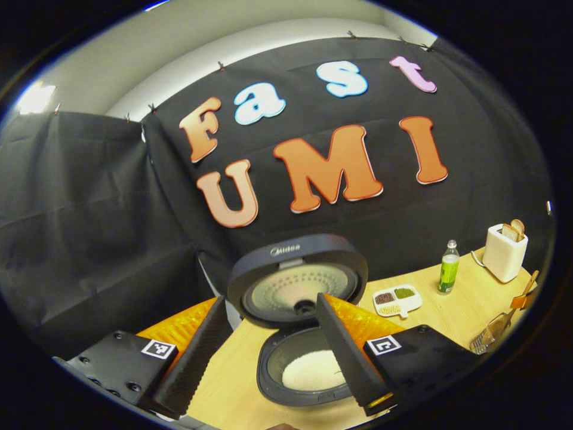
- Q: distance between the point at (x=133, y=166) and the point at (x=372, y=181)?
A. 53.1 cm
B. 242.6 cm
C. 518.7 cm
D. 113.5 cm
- D
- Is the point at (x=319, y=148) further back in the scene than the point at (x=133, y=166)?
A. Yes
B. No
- B
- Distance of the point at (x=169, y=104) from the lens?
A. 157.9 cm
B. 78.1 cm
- B
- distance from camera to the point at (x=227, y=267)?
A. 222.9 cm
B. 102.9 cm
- B
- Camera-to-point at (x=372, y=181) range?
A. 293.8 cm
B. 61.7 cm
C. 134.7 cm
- B
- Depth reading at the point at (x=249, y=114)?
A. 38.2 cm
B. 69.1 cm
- B
